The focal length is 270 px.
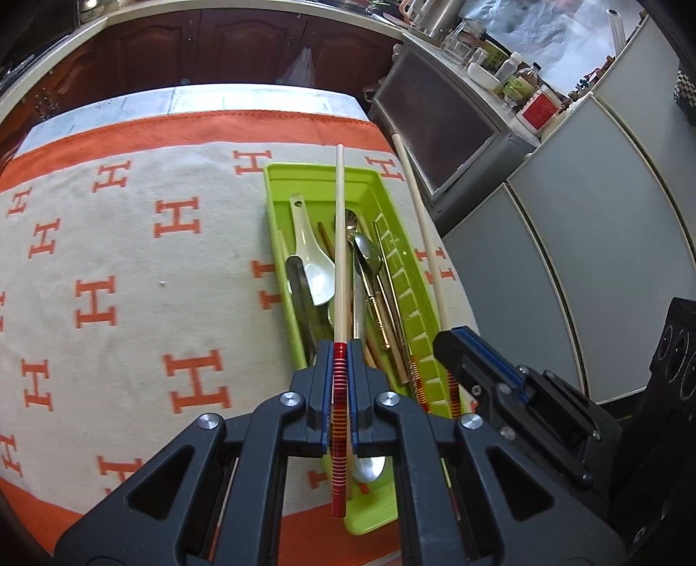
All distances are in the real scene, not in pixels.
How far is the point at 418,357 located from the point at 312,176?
0.639 feet

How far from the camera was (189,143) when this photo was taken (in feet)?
0.84

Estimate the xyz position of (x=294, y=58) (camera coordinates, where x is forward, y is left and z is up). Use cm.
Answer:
(72.5, 16.8, 77.4)

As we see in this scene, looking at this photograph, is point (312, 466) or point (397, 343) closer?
point (312, 466)

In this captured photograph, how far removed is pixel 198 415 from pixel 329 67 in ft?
3.59

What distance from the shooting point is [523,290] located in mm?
503

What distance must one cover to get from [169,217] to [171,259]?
46 millimetres

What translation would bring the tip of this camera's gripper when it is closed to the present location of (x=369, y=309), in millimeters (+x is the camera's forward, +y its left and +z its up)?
(105, -26, 3)

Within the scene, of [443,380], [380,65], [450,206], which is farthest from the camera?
[380,65]

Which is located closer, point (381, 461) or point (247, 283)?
point (381, 461)

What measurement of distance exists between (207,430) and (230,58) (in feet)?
3.43

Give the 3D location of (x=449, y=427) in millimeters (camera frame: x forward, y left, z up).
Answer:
(70, -34, -49)

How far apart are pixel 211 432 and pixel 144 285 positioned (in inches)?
6.95

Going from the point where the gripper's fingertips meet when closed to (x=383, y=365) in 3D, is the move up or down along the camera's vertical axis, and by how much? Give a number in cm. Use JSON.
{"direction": "down", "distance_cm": 4.3}

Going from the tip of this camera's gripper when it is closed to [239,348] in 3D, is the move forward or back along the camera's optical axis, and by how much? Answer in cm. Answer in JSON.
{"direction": "forward", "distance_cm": 5.8}

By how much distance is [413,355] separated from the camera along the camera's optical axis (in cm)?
22.8

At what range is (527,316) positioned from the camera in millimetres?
493

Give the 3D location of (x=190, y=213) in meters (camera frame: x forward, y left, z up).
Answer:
(0.221, 0.143, 0.057)

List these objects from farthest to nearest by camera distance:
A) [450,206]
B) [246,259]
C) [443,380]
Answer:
1. [450,206]
2. [246,259]
3. [443,380]

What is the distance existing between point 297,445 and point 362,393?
0.03 metres

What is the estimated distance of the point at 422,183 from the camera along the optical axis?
0.75m

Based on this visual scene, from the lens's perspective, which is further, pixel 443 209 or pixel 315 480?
pixel 443 209

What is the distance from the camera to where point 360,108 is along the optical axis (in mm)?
425

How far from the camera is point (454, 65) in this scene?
625 millimetres

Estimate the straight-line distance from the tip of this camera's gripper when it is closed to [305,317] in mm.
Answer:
59

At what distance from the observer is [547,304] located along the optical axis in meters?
0.44

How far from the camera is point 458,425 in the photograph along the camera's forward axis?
66 millimetres
